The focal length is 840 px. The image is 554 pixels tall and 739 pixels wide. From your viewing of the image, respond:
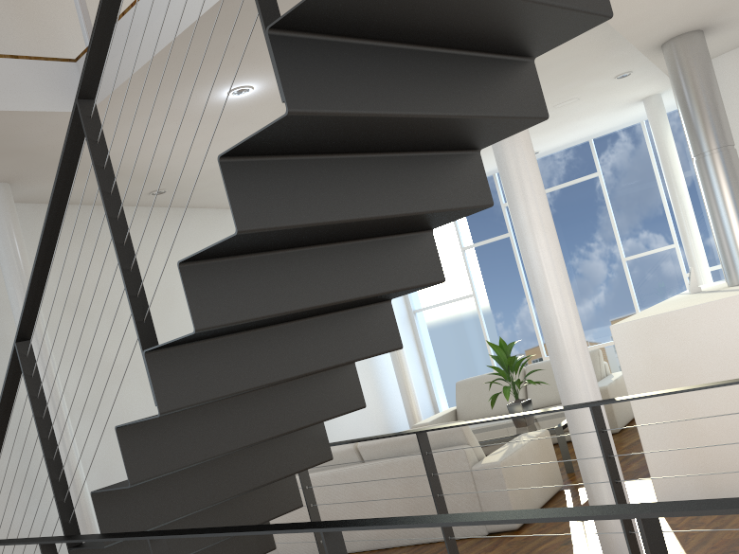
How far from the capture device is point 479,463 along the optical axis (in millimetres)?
4021

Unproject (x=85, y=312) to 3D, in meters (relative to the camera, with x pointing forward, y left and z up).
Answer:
(5.27, 1.78, -0.22)

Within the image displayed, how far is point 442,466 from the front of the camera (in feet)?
13.4

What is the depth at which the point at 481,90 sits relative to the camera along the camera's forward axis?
2.08 meters

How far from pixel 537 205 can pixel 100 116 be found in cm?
214

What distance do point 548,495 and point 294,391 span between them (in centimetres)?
214

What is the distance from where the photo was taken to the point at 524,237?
10.4 feet

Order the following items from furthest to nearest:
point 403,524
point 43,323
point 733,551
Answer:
point 43,323 > point 733,551 > point 403,524

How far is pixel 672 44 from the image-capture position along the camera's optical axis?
452 centimetres

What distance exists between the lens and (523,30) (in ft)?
6.67

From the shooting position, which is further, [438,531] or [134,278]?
[438,531]

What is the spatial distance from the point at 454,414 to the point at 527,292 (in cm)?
202

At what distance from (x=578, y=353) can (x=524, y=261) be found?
1.31ft

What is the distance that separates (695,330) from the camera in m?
3.55

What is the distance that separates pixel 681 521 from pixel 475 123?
7.10 ft

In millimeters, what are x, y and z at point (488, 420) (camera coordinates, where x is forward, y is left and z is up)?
(2617, -374, -453)

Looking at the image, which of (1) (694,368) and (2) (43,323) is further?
(2) (43,323)

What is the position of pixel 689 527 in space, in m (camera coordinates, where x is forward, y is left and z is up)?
(3.29, -1.28, -1.00)

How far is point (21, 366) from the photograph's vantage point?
262 cm

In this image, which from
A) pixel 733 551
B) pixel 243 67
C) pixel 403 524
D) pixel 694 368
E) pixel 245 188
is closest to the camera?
pixel 403 524

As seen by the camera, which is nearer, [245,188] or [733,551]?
[245,188]

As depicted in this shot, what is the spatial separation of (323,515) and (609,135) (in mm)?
5120

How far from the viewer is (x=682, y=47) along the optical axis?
14.7 ft
